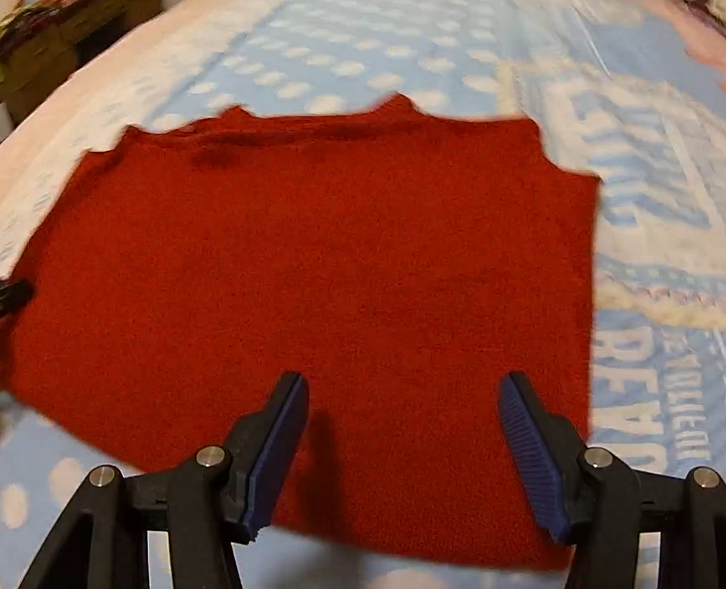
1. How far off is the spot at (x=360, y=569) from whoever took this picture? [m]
0.114 m.
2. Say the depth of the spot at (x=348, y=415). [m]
0.147 m.
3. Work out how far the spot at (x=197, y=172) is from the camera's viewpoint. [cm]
27.1 cm.
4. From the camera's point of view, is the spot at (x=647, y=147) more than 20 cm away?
Yes.
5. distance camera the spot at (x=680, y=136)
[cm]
24.3 cm.
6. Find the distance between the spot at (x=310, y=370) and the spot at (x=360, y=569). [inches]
3.2 in.
